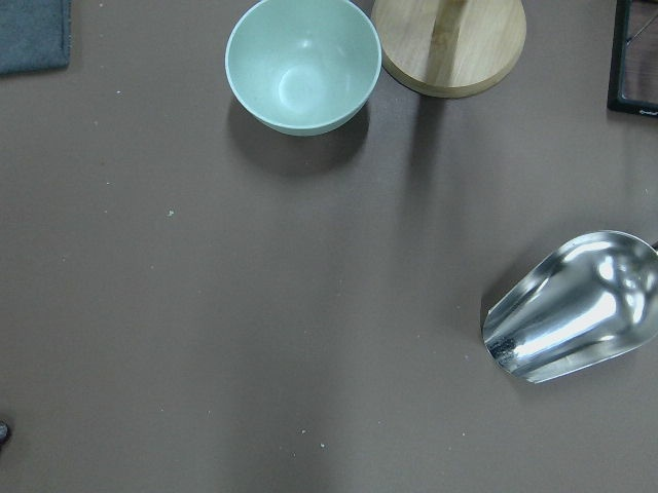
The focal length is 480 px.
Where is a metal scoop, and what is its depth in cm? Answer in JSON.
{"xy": [583, 308], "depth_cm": 39.1}
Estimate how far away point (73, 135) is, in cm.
46.3
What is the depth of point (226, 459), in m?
0.399
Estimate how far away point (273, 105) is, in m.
0.444
